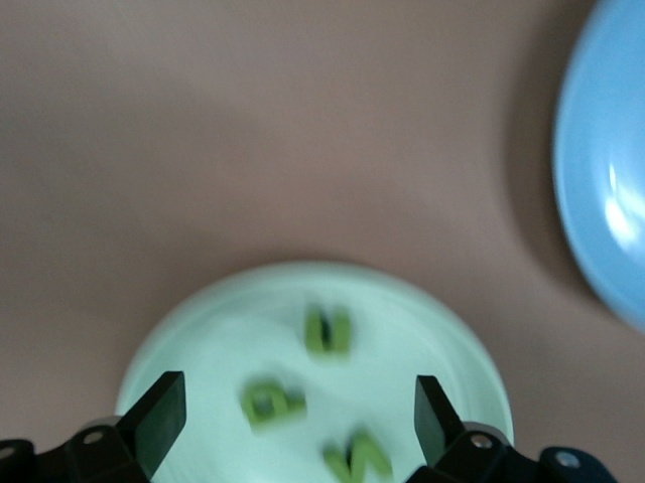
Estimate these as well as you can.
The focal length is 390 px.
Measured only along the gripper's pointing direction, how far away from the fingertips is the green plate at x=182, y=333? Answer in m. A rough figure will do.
0.03
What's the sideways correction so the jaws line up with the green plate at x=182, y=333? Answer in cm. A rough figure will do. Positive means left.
6
